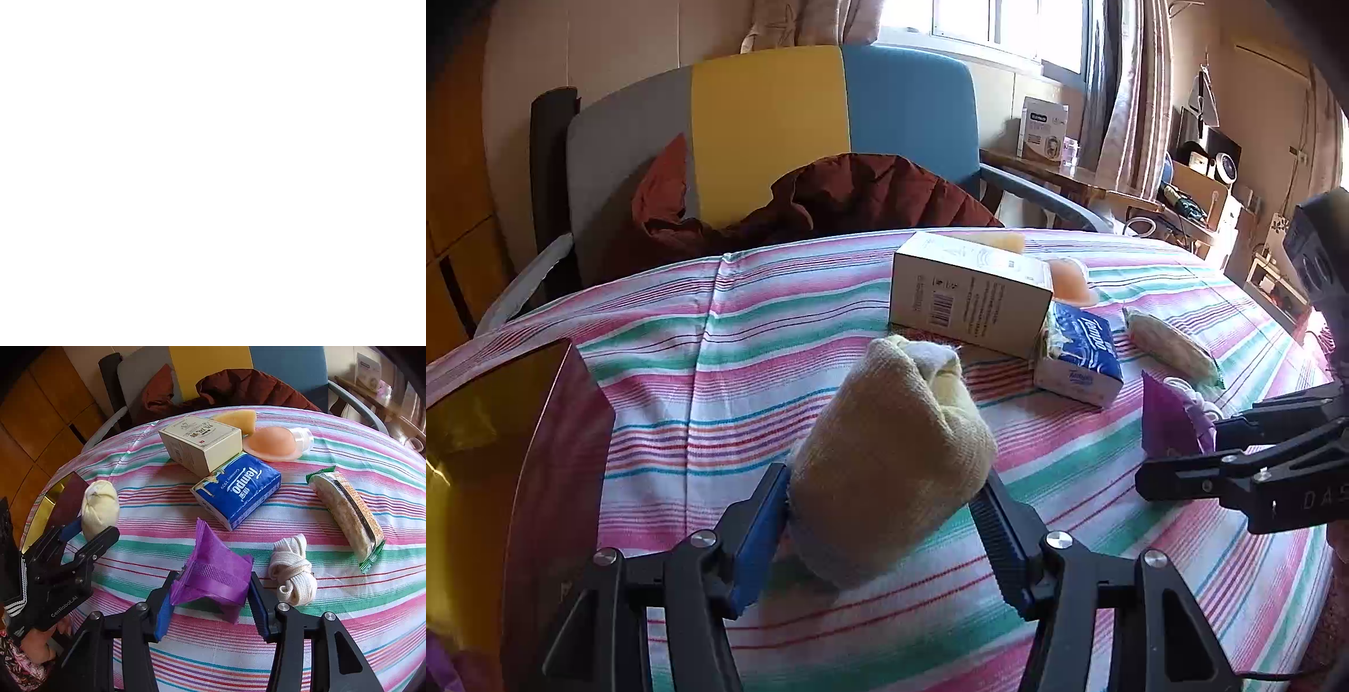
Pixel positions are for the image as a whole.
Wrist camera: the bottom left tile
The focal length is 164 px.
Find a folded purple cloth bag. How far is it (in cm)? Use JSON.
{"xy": [213, 572], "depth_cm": 9.2}
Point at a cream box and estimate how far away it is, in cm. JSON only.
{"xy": [199, 441], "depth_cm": 14.3}
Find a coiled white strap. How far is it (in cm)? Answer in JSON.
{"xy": [291, 572], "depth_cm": 9.9}
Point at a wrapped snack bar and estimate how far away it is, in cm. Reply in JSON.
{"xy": [348, 511], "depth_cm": 10.6}
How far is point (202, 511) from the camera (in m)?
0.165
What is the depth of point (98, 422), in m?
0.902
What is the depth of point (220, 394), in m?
0.366
